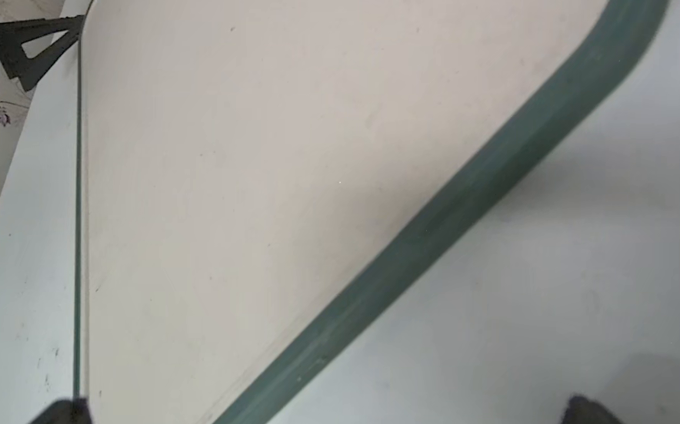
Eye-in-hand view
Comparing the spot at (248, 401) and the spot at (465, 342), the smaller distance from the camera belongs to the spot at (465, 342).
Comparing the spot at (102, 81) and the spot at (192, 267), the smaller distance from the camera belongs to the spot at (192, 267).
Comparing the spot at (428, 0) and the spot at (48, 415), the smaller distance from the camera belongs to the spot at (48, 415).
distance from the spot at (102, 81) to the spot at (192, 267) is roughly 21.7 centimetres
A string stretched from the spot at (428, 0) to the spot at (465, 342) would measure 8.3 centimetres.
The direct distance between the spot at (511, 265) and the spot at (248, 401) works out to 8.8 centimetres.
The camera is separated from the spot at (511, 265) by 11.5 centimetres.
